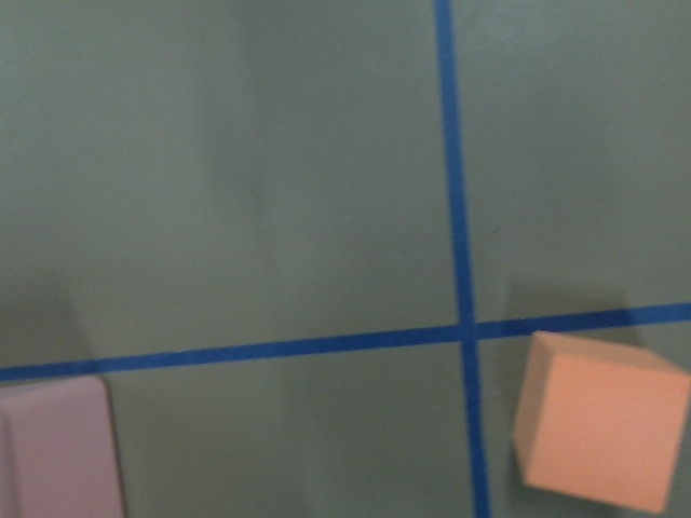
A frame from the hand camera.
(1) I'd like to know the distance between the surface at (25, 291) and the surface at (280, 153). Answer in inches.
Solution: 8.4
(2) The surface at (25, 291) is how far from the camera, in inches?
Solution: 14.1
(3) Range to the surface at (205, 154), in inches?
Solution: 12.9
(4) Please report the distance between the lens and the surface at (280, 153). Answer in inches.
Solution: 12.5
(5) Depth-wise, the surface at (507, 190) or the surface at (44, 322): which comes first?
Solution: surface at (507, 190)
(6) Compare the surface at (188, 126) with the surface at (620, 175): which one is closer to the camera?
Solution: surface at (620, 175)
